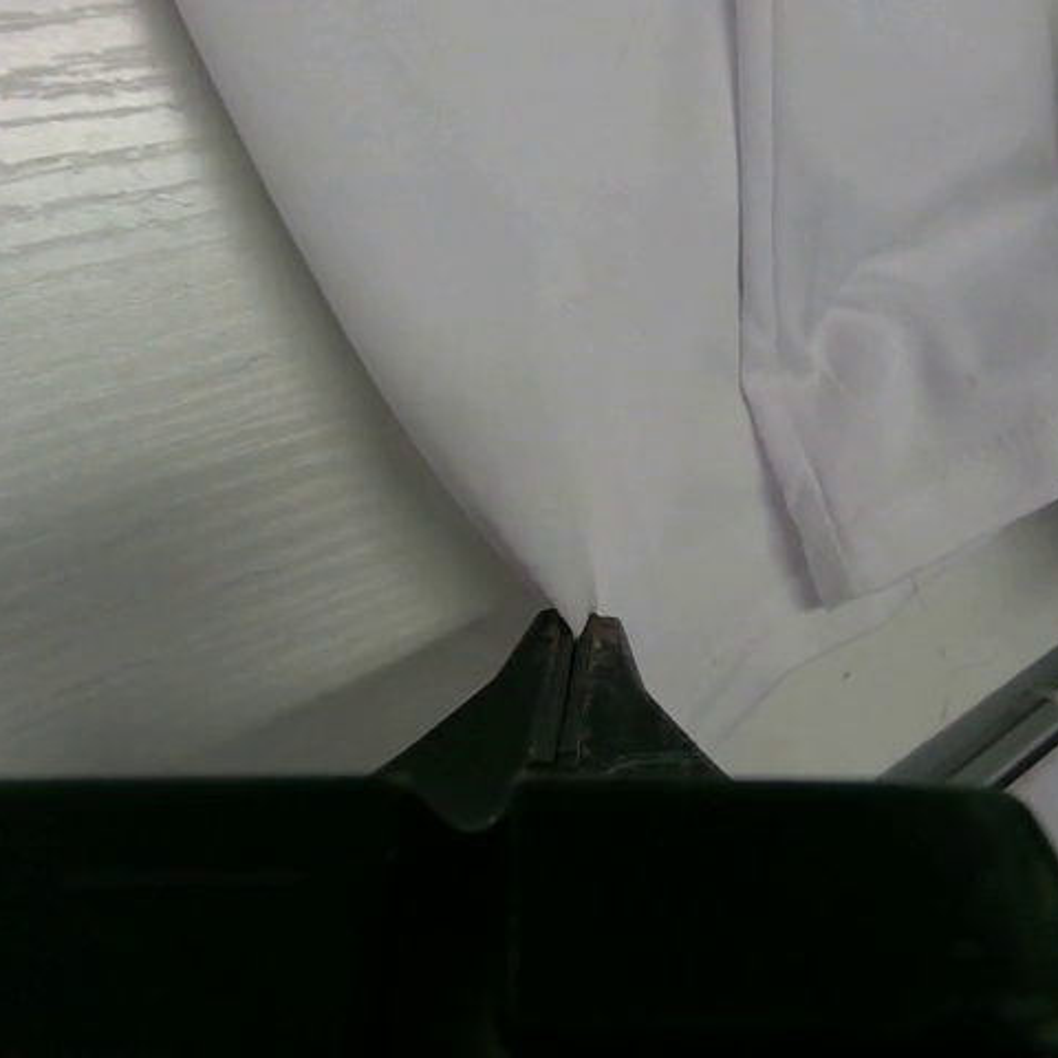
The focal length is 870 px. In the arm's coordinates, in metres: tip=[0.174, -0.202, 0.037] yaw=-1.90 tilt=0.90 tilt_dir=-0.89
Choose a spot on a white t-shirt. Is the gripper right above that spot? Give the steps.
White t-shirt: pixel (585, 265)
Spot straight below the gripper: (506, 602)
Error right in the image ≈ 0.014 m
Error up in the image ≈ 0.065 m
Image right, in the arm's axes = (cos(yaw), sin(yaw)) = (cos(-1.90), sin(-1.90)) = (-0.323, -0.946)
Image up, in the arm's axes = (-sin(yaw), cos(yaw)) = (0.946, -0.323)
Move = error right × image right + error up × image up = 0.014 × (-0.323, -0.946) + 0.065 × (0.946, -0.323) = (0.057, -0.034) m
New position = tip + move = (0.174, -0.202) + (0.057, -0.034) = (0.231, -0.236) m
Length of the move = √(0.057² + (-0.034)²) = 0.066 m
Lined up (within 0.02 m)? 0.066 ≥ 0.02, so no
